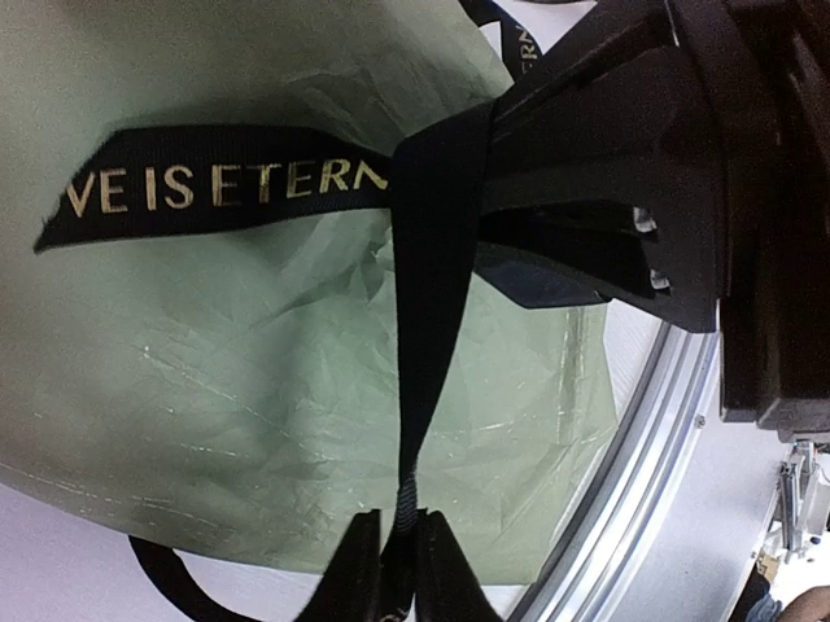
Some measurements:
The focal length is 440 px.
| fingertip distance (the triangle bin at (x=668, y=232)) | not in this picture |
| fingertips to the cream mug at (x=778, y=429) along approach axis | no cream mug in this image |
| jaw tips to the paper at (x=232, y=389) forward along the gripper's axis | 2.6 centimetres |
